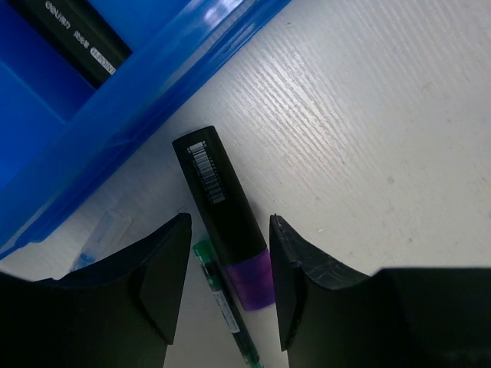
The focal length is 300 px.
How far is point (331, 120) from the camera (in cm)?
16.5
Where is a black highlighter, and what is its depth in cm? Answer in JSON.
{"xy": [77, 34], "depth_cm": 13.2}
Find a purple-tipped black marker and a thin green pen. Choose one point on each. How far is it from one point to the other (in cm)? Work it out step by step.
Purple-tipped black marker: at (218, 203), depth ≈ 15.8 cm
Thin green pen: at (218, 295), depth ≈ 17.7 cm
Offset across the image ≈ 5.5 cm
Depth offset = 17.7 - 15.8 = 1.9 cm
Total distance = √(offset across the image² + depth offset²) = √(5.5² + 1.9²) = 5.8 cm
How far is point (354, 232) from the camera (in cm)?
18.0
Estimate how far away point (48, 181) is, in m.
0.080
